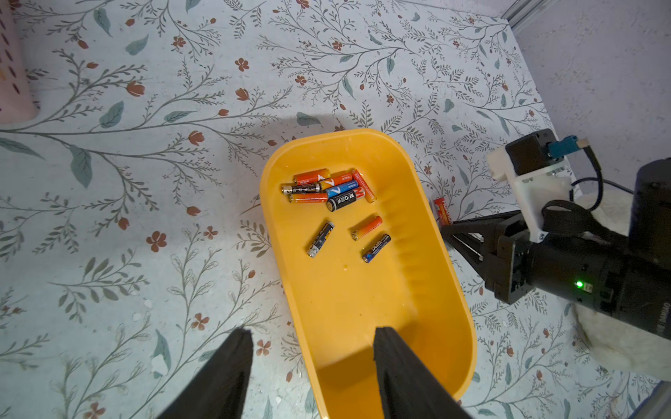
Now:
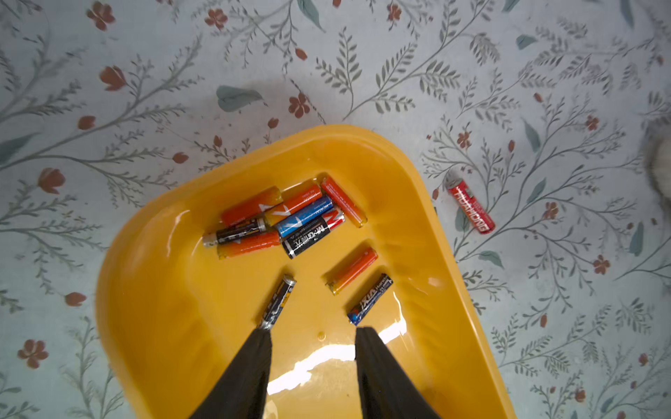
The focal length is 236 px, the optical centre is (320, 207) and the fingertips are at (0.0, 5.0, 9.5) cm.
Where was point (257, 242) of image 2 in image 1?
[314, 196]
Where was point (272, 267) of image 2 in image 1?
[319, 216]
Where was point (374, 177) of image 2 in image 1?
[383, 169]
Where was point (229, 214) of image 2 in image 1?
[299, 177]
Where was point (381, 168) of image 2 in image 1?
[390, 161]
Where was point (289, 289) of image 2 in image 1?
[331, 228]
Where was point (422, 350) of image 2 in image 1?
[408, 290]
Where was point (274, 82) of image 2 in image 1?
[327, 117]
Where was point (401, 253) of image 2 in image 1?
[397, 220]
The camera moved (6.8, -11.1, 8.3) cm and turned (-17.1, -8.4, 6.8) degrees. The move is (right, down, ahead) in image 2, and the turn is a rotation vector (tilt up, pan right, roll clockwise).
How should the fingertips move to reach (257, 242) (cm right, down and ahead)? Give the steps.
In image 1: (314, 196)
Lens distortion: small
Corrected for the turn = (314, 196) rotated by (17.1, 8.4, -6.8) degrees = (344, 121)
Parallax in y = 121 - 242 = -121 px
Pixels from centre = 121 - 207 = -86 px
Depth = (focal length × move down - pixels from centre × move ahead) / parallax = (236 × (-11.1) - (-86) × 8.3) / (-121) = (-2619.6 - (-713.8)) / (-121) = -1905.8 / (-121) = 15.8 cm
Right of the camera = (x - centre x) × depth / focal length = (257 - 320) × 15.8 / 236 = -4.2 cm
Down from the camera = (y - centre y) × depth / focal length = (242 - 207) × 15.8 / 236 = 2.3 cm
Offset = (right, down, depth) - fingertips = (-4.2, 2.3, 15.8) - (0.0, 5.0, 9.5) = (-4.2, -2.7, 6.3) cm
Between the fingers? no
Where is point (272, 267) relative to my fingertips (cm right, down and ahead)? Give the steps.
In image 1: (319, 216)
Lens distortion: small
Corrected for the turn = (319, 216) rotated by (17.1, 8.4, -6.8) degrees = (351, 142)
Parallax in y = 142 - 267 = -125 px
Pixels from centre = 142 - 207 = -65 px
Depth = (focal length × move down - pixels from centre × move ahead) / parallax = (236 × (-11.1) - (-65) × 8.3) / (-125) = (-2619.6 - (-539.5)) / (-125) = -2080.1 / (-125) = 16.6 cm
Right of the camera ≈ -3.4 cm
Down from the camera ≈ 4.0 cm
Offset = (right, down, depth) - fingertips = (-3.4, 4.0, 16.6) - (0.0, 5.0, 9.5) = (-3.4, -1.0, 7.1) cm
Between the fingers? no
